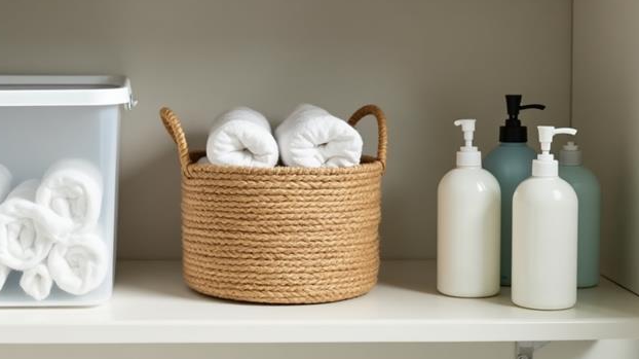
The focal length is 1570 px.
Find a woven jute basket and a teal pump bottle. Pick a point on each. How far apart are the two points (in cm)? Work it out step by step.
Woven jute basket: pixel (282, 225), depth: about 168.7 cm
Teal pump bottle: pixel (511, 172), depth: about 179.3 cm
Gap in the image plane: about 27.7 cm
Depth gap = 179.3 - 168.7 = 10.6 cm
Distance = sqrt(gap in the image plane^2 + depth gap^2) = sqrt(27.7^2 + 10.6^2) = 29.7 cm
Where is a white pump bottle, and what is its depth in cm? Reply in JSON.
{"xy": [546, 234], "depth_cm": 167.3}
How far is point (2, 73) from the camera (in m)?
1.926
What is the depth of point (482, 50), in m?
1.925
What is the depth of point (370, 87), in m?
1.924
